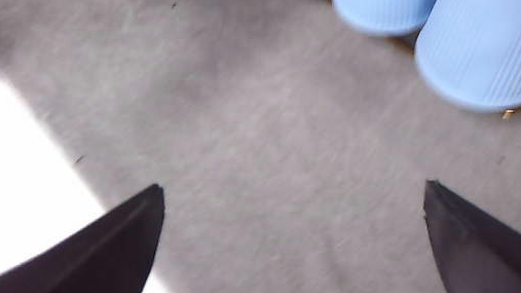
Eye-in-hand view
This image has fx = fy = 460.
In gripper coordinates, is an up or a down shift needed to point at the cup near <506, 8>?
up
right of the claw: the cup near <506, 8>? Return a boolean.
true
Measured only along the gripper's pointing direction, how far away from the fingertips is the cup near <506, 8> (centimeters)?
11.9 cm
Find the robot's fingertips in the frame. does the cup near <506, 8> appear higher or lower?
higher
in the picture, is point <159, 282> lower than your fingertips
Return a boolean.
true
